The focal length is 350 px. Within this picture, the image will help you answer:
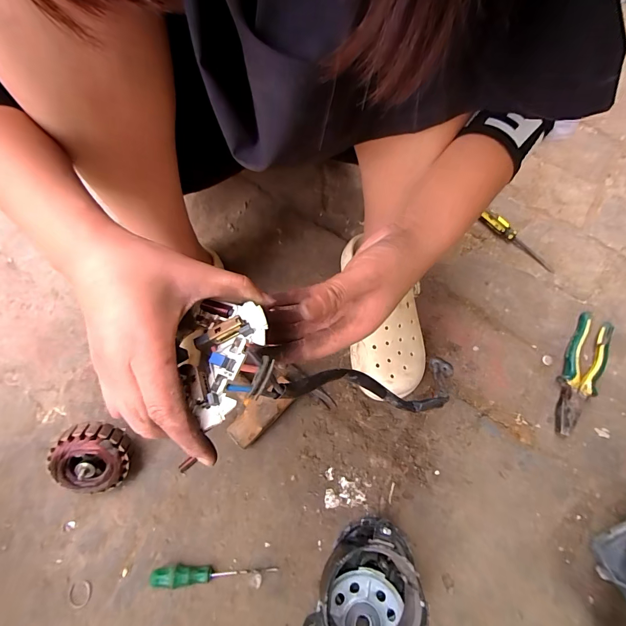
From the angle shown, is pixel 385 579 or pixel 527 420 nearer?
pixel 385 579

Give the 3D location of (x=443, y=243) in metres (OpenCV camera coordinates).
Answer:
(0.099, -0.053, 0.265)

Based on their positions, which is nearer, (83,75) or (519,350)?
(83,75)

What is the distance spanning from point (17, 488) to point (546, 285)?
0.82 meters

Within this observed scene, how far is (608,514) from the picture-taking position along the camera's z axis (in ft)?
1.50

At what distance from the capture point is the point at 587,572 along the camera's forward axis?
43.7 cm

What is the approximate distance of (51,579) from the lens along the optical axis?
1.378ft

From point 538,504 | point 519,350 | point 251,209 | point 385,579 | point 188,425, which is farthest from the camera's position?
point 251,209

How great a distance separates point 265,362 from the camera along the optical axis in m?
0.23

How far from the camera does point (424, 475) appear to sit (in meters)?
0.47

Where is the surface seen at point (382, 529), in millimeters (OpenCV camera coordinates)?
(79, 244, 391)

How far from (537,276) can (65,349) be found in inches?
29.38

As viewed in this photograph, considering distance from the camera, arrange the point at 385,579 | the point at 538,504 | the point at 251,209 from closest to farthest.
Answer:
the point at 385,579 → the point at 538,504 → the point at 251,209

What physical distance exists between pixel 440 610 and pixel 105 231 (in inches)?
20.87

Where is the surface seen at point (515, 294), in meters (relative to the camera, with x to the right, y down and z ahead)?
(0.326, -0.029, 0.558)

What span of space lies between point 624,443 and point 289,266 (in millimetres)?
548

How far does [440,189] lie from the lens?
0.903ft

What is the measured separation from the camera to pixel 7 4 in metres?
0.18

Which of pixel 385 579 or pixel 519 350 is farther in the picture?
pixel 519 350

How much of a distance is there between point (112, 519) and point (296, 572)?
24.1 cm

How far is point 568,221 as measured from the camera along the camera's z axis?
0.62m

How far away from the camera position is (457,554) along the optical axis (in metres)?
0.44

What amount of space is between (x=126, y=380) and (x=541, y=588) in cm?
53.3
